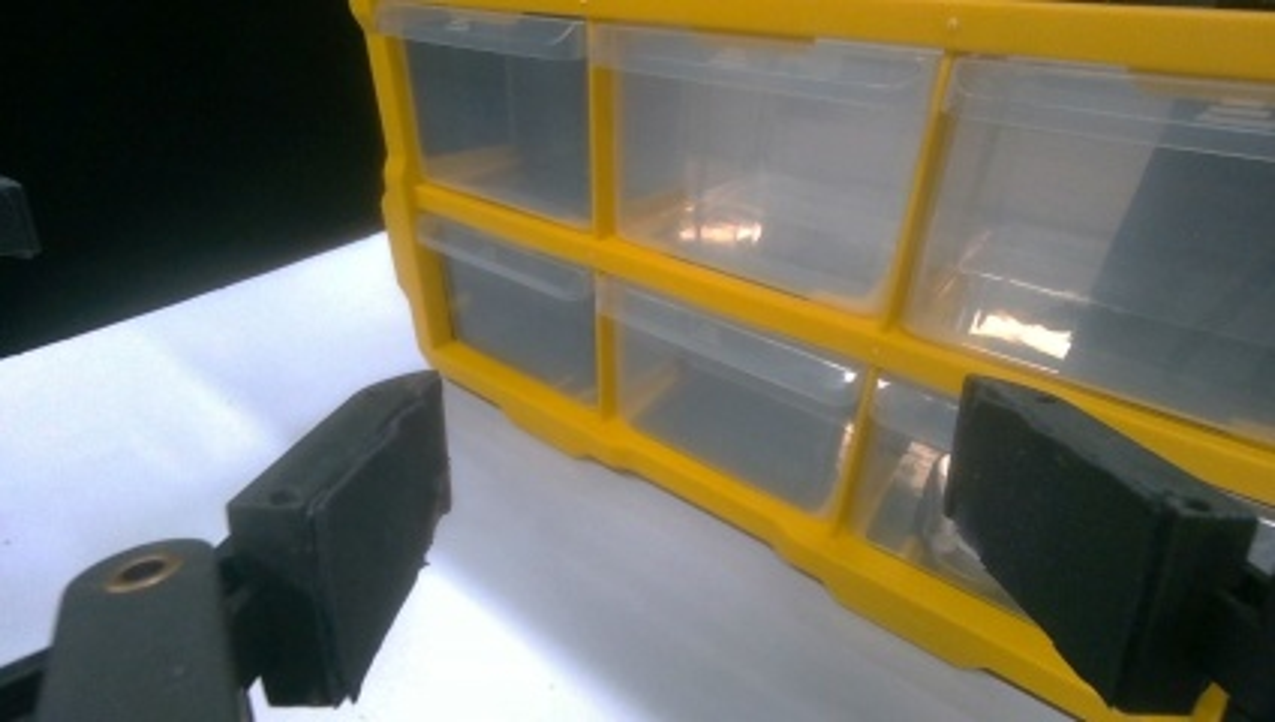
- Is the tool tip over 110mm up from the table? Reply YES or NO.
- YES
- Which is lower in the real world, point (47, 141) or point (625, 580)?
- Point (625, 580)
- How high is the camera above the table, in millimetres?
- 228mm
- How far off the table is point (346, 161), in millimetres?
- 61mm
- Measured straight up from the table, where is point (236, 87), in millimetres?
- 129mm
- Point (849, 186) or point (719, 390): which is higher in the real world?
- Point (849, 186)
